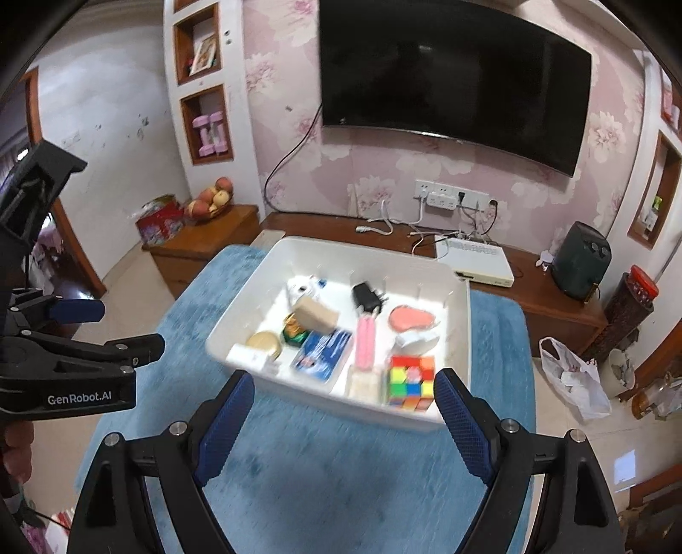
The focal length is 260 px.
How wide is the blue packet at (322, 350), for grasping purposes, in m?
0.061 meters.
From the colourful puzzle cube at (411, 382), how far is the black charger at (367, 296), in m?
0.170 meters.
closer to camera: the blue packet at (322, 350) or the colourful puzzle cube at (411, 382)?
The colourful puzzle cube.
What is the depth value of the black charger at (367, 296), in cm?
41.6 centimeters.
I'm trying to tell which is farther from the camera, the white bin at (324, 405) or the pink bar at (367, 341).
The pink bar.
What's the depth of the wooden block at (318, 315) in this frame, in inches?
13.0 inches.
